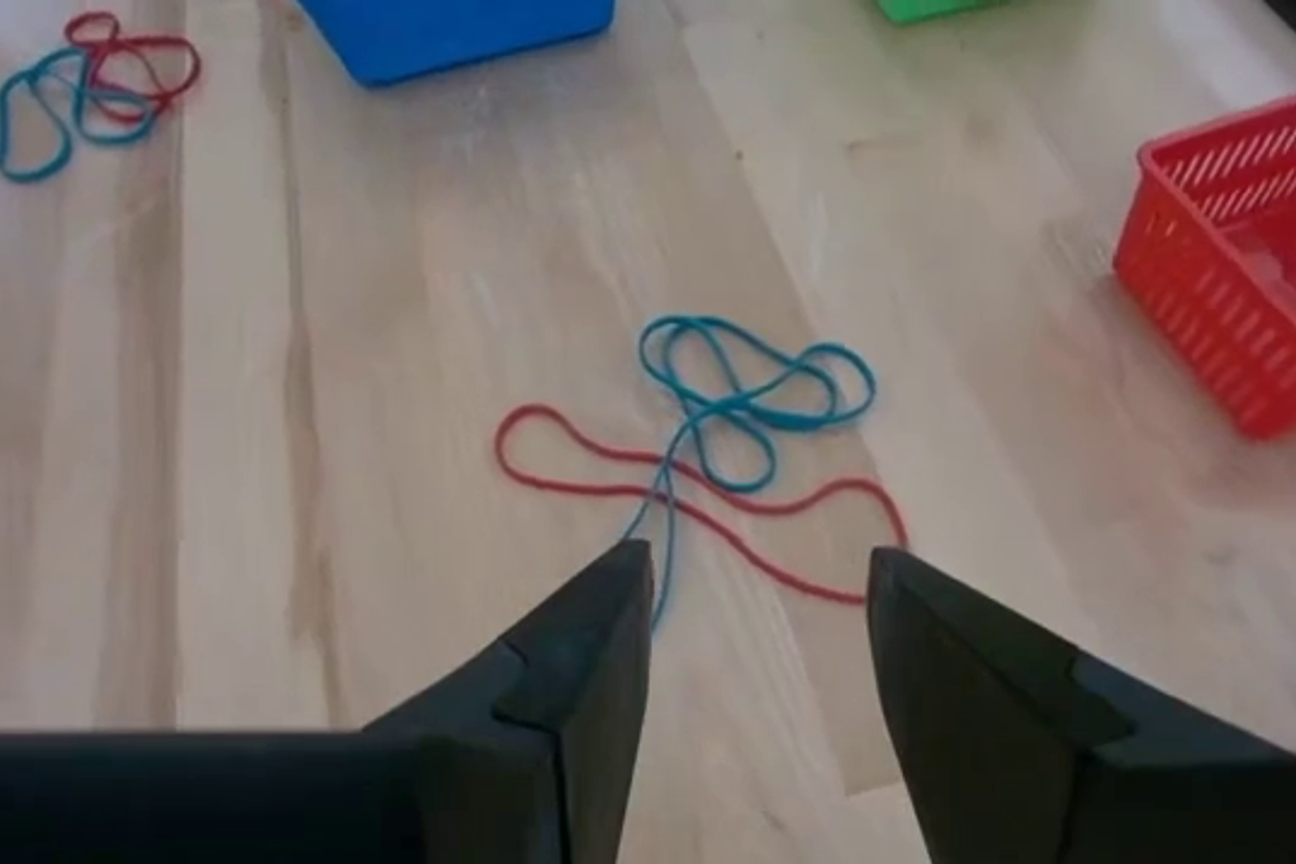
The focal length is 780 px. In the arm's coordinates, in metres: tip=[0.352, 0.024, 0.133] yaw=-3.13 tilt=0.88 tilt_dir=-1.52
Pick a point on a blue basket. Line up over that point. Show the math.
Blue basket: pixel (397, 39)
Spot straight below the gripper: (752, 733)
Error right in the picture ≈ -0.147 m
Error up in the picture ≈ 0.285 m
Picture right, in the arm's axes = (cos(yaw), sin(yaw)) = (cos(-3.13), sin(-3.13)) = (-1.000, -0.012)
Picture up, in the arm's axes = (-sin(yaw), cos(yaw)) = (0.012, -1.000)
Move = error right × picture right + error up × picture up = -0.147 × (-1.000, -0.012) + 0.285 × (0.012, -1.000) = (0.150, -0.283) m
Target = tip + move = (0.352, 0.024) + (0.150, -0.283) = (0.502, -0.259) m
Distance to move = √(0.150² + (-0.283)²) = 0.320 m
Already lined up (within 0.02 m)? 0.320 ≥ 0.02, so no
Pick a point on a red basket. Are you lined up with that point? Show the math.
Red basket: pixel (1287, 264)
Spot straight below the gripper: (752, 733)
Error right in the picture ≈ 0.227 m
Error up in the picture ≈ 0.180 m
Picture right, in the arm's axes = (cos(yaw), sin(yaw)) = (cos(-3.13), sin(-3.13)) = (-1.000, -0.012)
Picture up, in the arm's axes = (-sin(yaw), cos(yaw)) = (0.012, -1.000)
Move = error right × picture right + error up × picture up = 0.227 × (-1.000, -0.012) + 0.180 × (0.012, -1.000) = (-0.225, -0.183) m
Target = tip + move = (0.352, 0.024) + (-0.225, -0.183) = (0.127, -0.159) m
Distance to move = √((-0.225)² + (-0.183)²) = 0.290 m
Lined up (within 0.02 m)? 0.290 ≥ 0.02, so no
